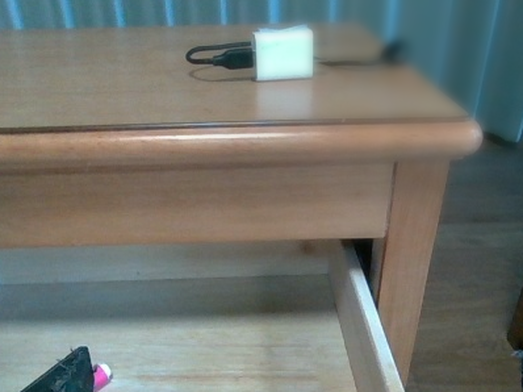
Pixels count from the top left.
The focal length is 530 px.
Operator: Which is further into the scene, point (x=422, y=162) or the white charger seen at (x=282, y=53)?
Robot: The white charger seen at (x=282, y=53)
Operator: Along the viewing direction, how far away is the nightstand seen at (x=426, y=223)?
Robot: 38.3 centimetres
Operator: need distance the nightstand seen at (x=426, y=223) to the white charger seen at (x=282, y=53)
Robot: 17.9 centimetres
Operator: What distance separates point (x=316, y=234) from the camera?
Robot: 38.4 centimetres
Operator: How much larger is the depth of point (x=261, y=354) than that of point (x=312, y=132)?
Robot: 8.3 centimetres
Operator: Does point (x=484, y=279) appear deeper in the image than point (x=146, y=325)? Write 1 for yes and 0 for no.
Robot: 1
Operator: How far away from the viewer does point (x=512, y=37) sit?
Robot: 149.4 centimetres
